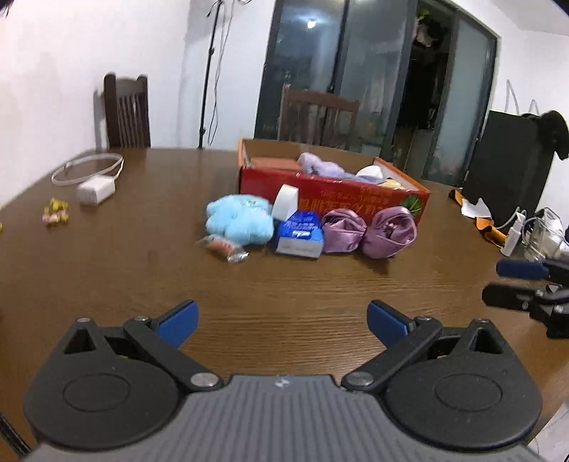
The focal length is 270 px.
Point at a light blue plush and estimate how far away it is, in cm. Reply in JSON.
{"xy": [238, 220], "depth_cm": 30.7}
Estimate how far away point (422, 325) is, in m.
0.089
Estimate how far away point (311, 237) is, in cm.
30.6
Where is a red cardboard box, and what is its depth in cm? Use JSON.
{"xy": [355, 198], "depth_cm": 39.7}
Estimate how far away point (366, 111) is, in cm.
202.4
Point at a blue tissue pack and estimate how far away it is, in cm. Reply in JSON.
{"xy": [301, 234], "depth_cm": 30.9}
